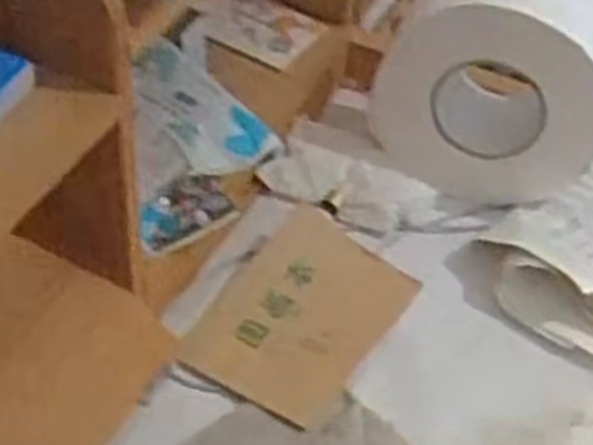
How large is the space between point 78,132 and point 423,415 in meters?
0.334

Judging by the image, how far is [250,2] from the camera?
1.016 meters

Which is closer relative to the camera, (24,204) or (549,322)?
(24,204)

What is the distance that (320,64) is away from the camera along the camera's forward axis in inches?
41.75

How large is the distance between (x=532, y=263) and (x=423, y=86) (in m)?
0.181

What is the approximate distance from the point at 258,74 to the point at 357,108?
0.138 meters

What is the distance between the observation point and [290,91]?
1.050 meters

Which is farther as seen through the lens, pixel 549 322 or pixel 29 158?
pixel 549 322

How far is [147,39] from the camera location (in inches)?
32.71

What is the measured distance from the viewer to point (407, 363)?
0.833 meters

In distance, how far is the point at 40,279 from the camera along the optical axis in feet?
2.517

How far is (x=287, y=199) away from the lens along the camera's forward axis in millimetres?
975

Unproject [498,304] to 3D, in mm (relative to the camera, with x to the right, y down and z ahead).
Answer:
(168, 69, 870)

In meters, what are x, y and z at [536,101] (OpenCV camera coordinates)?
(0.208, -0.104, 0.913)

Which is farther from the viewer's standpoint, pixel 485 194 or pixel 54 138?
pixel 485 194

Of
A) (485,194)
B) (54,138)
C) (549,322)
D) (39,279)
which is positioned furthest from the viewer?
(485,194)

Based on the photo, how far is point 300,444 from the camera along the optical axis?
77.1 cm

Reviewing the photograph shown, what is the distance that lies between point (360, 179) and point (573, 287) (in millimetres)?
223

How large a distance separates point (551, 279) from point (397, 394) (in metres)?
0.167

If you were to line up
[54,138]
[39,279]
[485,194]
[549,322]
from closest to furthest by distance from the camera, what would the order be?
[54,138] → [39,279] → [549,322] → [485,194]

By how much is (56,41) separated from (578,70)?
0.446 metres

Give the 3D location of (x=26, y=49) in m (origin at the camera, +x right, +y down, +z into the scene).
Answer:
(-0.174, -0.112, 0.695)

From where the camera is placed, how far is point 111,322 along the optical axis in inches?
31.20
